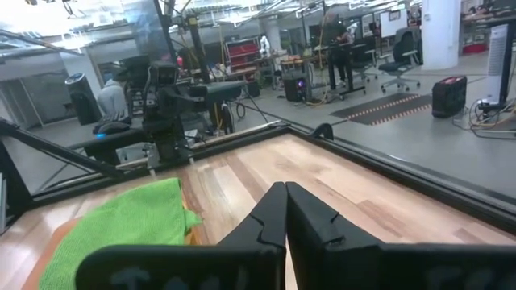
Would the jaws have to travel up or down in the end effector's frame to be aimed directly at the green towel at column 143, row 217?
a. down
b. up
a.
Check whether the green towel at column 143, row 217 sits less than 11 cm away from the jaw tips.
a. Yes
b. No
b.
